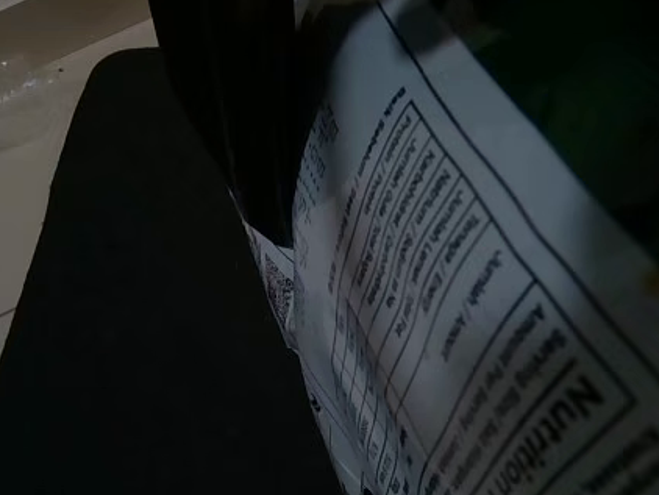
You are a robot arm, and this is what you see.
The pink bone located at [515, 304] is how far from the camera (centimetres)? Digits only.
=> can't see any pink bone
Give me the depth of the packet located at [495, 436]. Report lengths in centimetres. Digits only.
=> 6.9
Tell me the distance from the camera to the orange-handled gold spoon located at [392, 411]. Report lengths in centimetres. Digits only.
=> not in this picture
